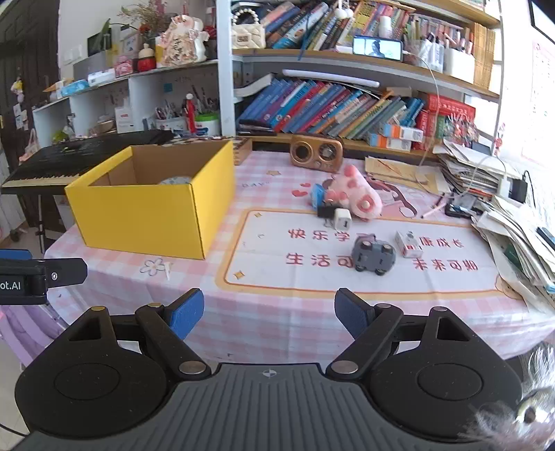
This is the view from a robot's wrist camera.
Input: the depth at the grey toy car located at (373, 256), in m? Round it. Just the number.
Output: 0.32
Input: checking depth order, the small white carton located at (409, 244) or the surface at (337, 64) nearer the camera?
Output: small white carton located at (409, 244)
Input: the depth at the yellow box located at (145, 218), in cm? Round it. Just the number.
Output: 33
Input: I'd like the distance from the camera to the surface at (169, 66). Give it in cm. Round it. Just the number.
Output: 67
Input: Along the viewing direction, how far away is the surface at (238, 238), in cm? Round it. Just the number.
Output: 40
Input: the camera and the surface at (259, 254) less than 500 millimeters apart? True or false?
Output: True
